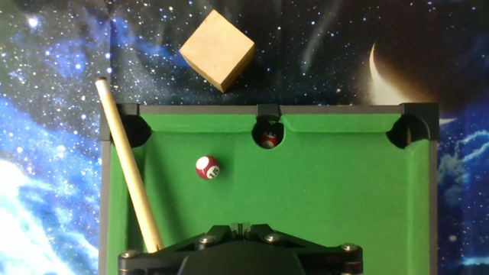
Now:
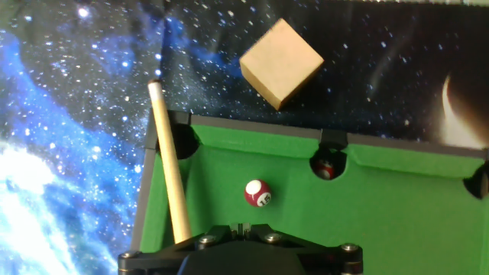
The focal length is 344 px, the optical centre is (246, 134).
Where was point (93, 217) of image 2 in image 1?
[67, 210]
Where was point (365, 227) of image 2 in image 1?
[306, 185]
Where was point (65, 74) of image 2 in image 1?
[22, 82]
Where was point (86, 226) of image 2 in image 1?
[62, 219]
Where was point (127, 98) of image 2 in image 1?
[83, 98]
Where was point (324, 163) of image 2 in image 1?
[267, 135]
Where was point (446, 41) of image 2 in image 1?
[369, 13]
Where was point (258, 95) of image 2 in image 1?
[205, 81]
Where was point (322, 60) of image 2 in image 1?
[252, 43]
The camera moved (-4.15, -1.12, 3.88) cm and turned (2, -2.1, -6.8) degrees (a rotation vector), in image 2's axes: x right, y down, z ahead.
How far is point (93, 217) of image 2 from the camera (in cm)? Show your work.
In image 1: (67, 210)
Lens distortion: small
With the camera's turn undone = (67, 210) rotated by (-2, 2.1, 6.8) degrees = (73, 200)
Parallax in x = 73 − 93 = -20 px
Pixels from centre = 73 − 246 = -173 px
Depth = (focal length × move right − pixels from centre × move ahead) / parallax = (344 × (-4.15) − (-173) × 3.88) / (-20) = (-1427.6 − (-671.24)) / (-20) = -756.36 / (-20) = 37.8 cm
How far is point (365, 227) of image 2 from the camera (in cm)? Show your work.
In image 1: (306, 185)
Lens distortion: small
With the camera's turn undone = (306, 185) rotated by (-2, 2.1, 6.8) degrees = (312, 205)
Parallax in x = 312 − 365 = -53 px
Pixels from centre = 312 − 246 = 66 px
Depth = (focal length × move right − pixels from centre × move ahead) / parallax = (344 × (-4.15) − 66 × 3.88) / (-53) = (-1427.6 − 256.08) / (-53) = -1683.68 / (-53) = 31.8 cm
